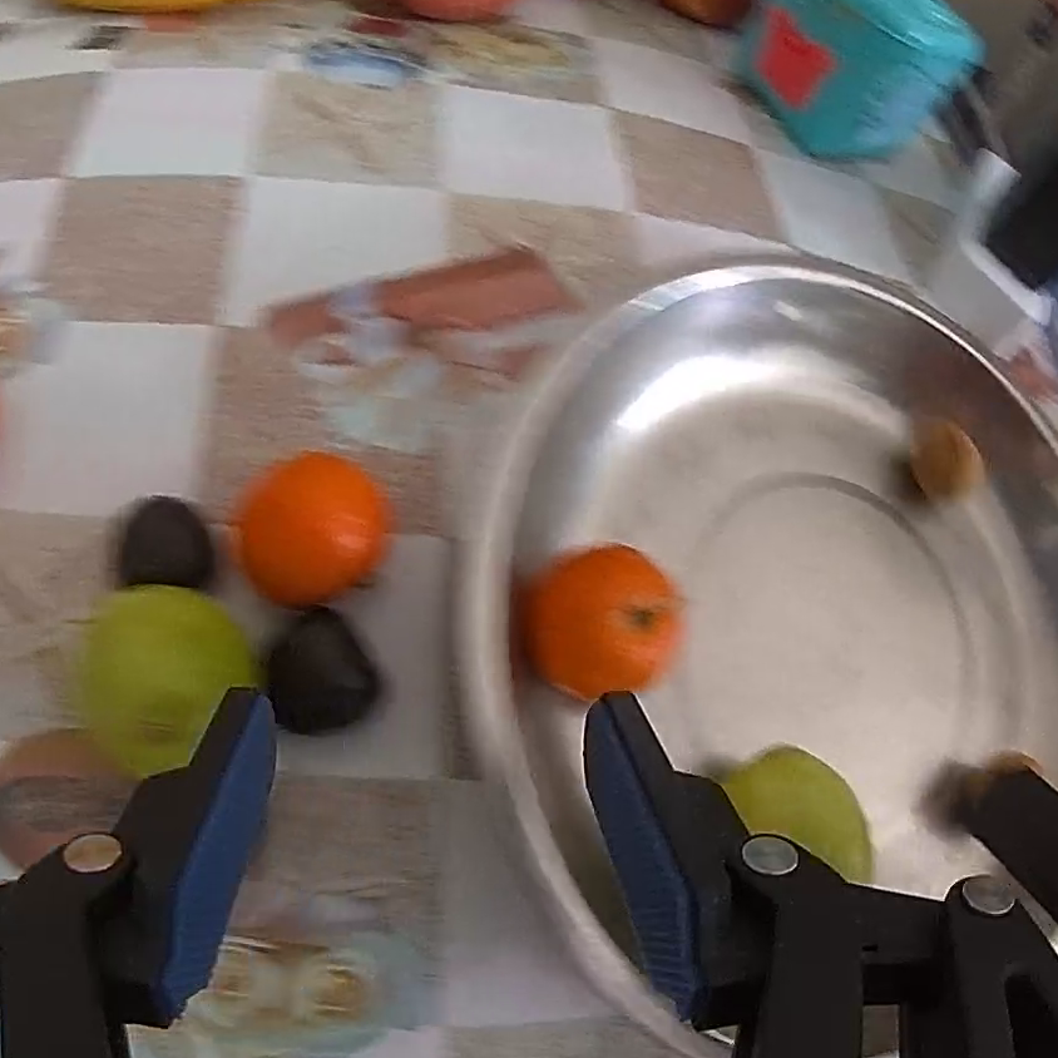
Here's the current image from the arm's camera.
Does moving the orange seen at column 315, row 522 a short way to the left in the image take it farther from the green fruit seen at column 787, row 794?
yes
To slide the teal box seen at column 850, row 53 away from the centre of the photo, which side of it should you push on, left or right?
left
Claim one says the teal box seen at column 850, row 53 is the smaller object; claim two says the orange seen at column 315, row 522 is the smaller object. Which is wrong, claim one or claim two?
claim one
If the teal box seen at column 850, row 53 and the orange seen at column 315, row 522 were each laid flat in a case, which would need the longer case, the orange seen at column 315, row 522 or the teal box seen at column 850, row 53?
the teal box
If I drag the orange seen at column 315, row 522 straight toward the green fruit seen at column 787, row 794, which way does it move in the image, right or left?
right
